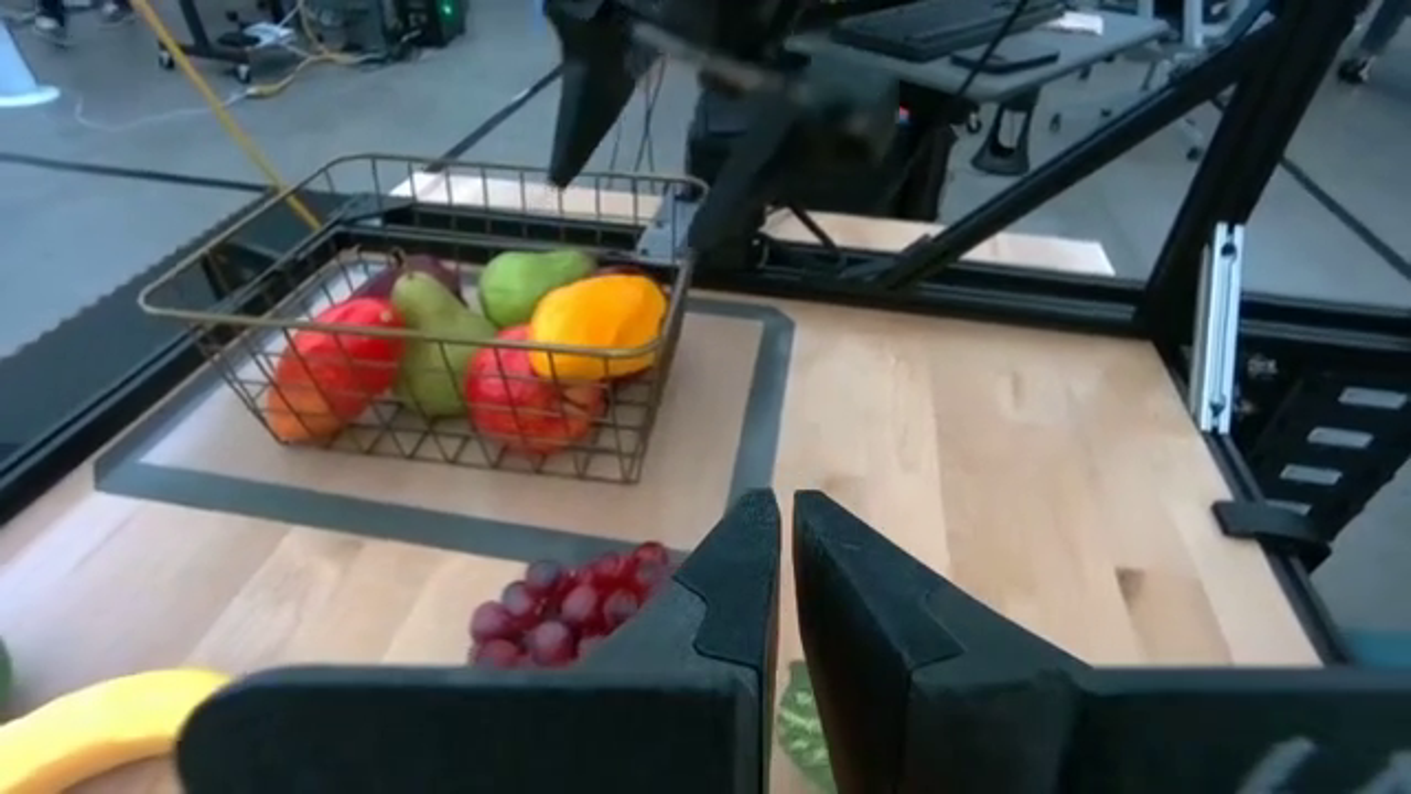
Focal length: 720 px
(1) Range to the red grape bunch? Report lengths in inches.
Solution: 12.9 inches
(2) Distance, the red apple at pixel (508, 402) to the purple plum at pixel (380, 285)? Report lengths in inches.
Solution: 6.6 inches
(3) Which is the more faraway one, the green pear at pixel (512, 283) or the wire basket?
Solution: the green pear
